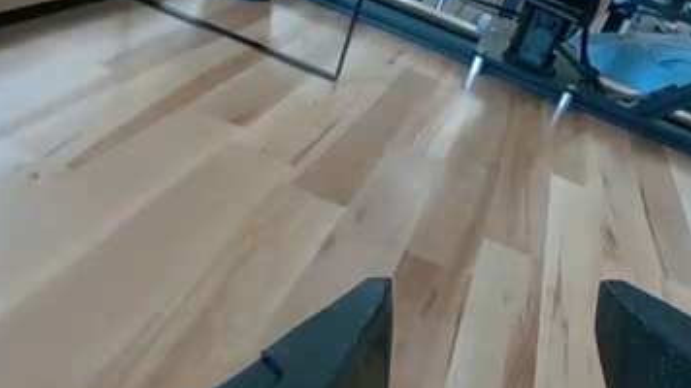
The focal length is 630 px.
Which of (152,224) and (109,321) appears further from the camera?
(152,224)

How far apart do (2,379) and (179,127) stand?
0.21 metres

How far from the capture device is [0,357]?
256 mm

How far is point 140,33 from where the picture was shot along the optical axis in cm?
53.3

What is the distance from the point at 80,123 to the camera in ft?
1.32

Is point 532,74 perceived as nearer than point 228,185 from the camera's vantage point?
No

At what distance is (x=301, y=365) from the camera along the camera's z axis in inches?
2.88

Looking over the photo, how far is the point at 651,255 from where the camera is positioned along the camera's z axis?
1.473 ft

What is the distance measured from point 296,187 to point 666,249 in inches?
11.48

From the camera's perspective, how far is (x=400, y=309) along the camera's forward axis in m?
0.33

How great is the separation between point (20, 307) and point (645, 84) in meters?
0.64

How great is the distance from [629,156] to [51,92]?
1.661 feet

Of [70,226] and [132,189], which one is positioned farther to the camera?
[132,189]

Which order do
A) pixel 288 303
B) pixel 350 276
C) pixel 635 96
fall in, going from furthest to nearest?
1. pixel 635 96
2. pixel 350 276
3. pixel 288 303

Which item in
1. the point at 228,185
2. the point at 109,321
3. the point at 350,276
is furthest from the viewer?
the point at 228,185

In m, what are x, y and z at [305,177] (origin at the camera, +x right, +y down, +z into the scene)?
(-0.024, -0.011, 0.415)

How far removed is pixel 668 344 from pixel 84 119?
0.39m

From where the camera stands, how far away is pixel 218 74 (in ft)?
1.67

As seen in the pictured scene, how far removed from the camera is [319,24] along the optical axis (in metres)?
0.68

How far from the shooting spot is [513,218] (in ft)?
1.45

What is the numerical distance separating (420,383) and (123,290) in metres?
0.14

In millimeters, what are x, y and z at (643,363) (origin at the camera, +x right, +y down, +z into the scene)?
(42, 24, 82)

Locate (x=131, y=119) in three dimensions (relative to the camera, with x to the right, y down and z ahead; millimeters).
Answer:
(-131, -47, 421)
